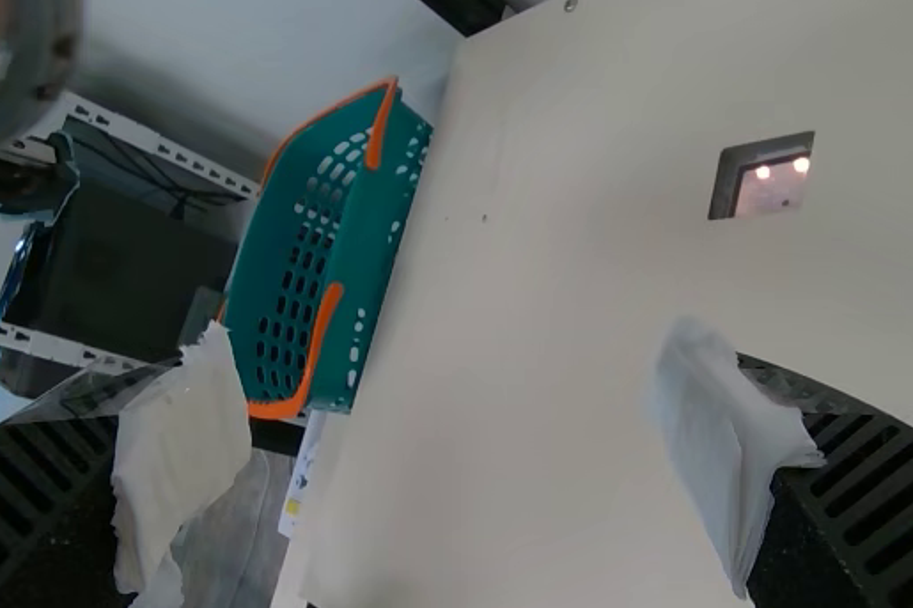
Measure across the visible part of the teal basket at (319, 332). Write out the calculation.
Actual span: about 38.6 cm
Edge pixels: (270, 417), (366, 88)
Span in the image = sqrt((366 - 270)^2 + (417 - 88)^2) = 343 px
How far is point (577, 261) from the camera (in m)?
0.524
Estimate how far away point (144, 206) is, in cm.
121.0
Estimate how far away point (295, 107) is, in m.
1.131
